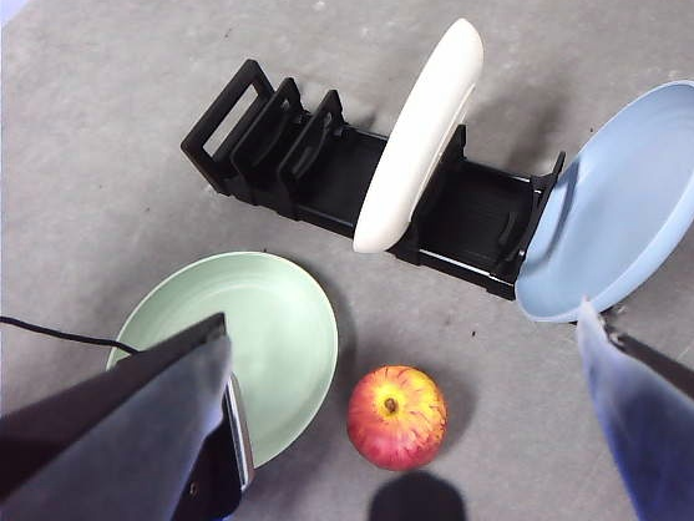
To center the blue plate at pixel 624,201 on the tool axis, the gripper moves 16.1 cm to the right and 6.6 cm down.
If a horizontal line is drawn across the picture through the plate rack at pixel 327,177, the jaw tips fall below it.
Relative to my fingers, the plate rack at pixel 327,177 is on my left.
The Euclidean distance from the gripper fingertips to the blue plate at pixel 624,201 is 32.9 cm.
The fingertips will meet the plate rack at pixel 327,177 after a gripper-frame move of 8.2 cm to the left, 9.4 cm down and 43.1 cm forward.
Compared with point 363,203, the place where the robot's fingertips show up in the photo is lower.
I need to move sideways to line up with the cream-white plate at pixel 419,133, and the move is 0.7 cm to the right.
